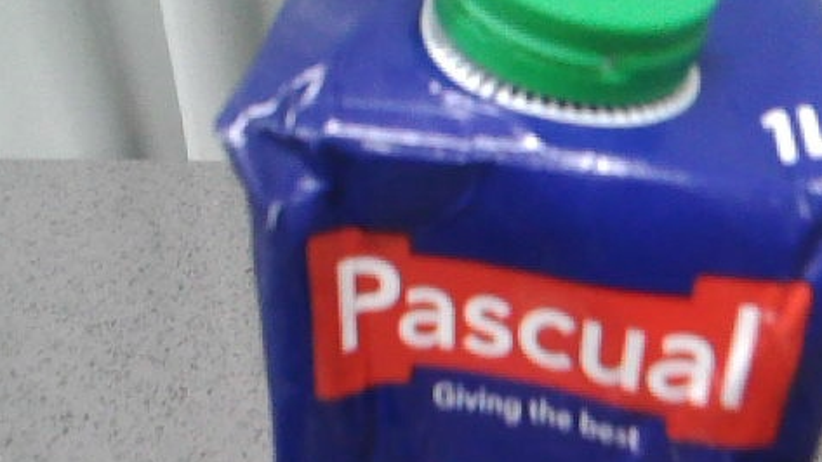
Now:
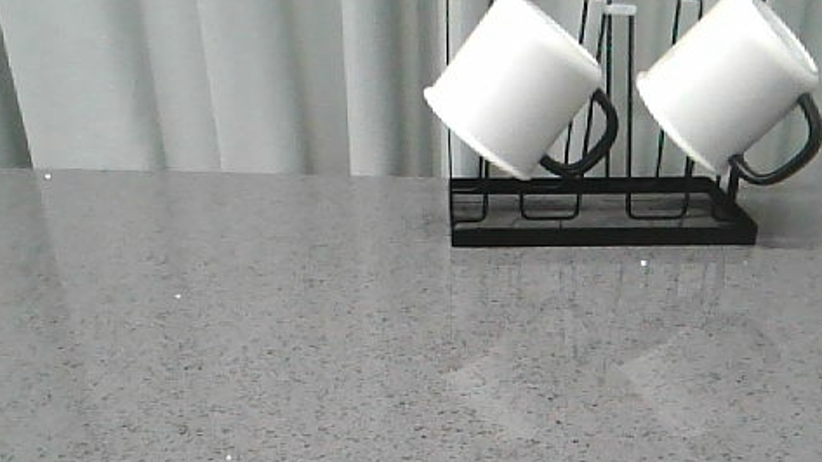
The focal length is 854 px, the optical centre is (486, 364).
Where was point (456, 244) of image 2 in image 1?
hidden
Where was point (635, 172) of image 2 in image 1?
hidden
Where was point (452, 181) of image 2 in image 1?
hidden
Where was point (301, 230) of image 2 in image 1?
[87, 289]
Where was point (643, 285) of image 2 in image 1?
hidden
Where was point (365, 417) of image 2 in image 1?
out of view
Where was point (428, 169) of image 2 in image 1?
hidden
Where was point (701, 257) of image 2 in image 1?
hidden
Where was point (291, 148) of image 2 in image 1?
[96, 126]
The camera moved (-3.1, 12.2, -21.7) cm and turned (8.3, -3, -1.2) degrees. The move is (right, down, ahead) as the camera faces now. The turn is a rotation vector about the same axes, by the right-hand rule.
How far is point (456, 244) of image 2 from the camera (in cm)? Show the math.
Match in image 1: hidden, so can't triangulate
Estimated depth ≈ 61.7 cm
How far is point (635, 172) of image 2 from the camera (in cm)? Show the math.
Match in image 1: hidden, so can't triangulate
Estimated depth ≈ 73.0 cm
